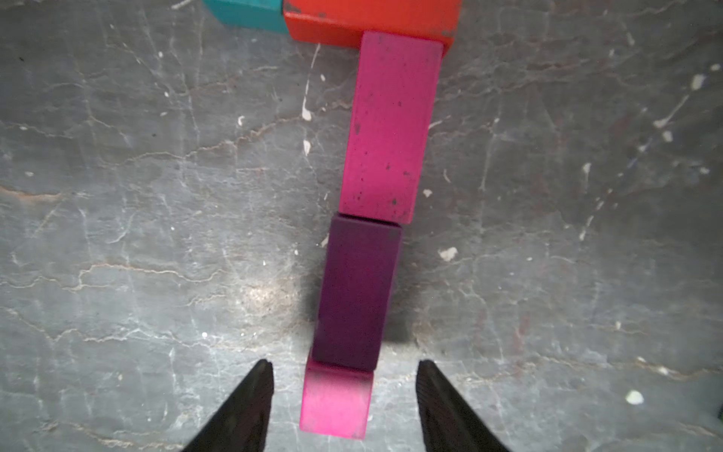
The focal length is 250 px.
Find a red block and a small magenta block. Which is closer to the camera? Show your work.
Red block: pixel (371, 20), depth ≈ 8.5 cm
Small magenta block: pixel (337, 403), depth ≈ 10.8 cm
Compare the depths: 8.5 < 10.8
Closer to the camera: red block
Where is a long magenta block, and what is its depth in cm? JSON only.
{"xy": [391, 125], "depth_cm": 9.2}
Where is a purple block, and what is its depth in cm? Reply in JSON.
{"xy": [358, 297], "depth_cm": 10.3}
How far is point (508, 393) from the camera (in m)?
0.123
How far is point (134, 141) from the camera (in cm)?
11.1
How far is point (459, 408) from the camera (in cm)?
6.9
